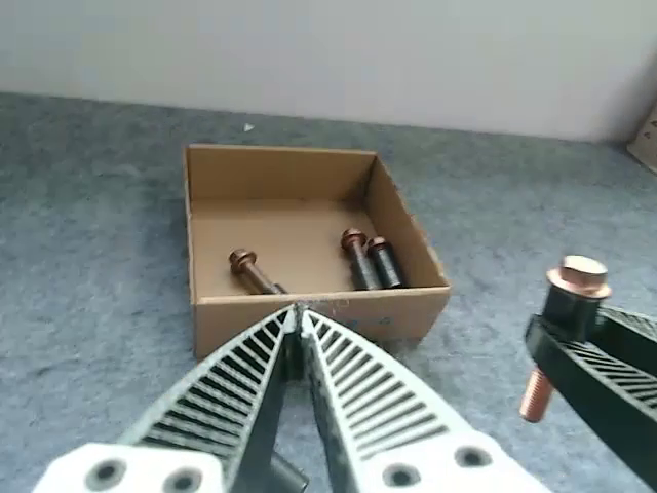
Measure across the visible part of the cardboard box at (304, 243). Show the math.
Actual span ≈ 16.9 cm
Edges: (188, 252), (423, 235)
Apparent span = sqrt((423 - 188)^2 + (252 - 235)^2) = 236 px
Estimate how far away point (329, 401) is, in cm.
9.6
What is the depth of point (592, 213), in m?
0.47
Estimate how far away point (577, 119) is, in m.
0.58
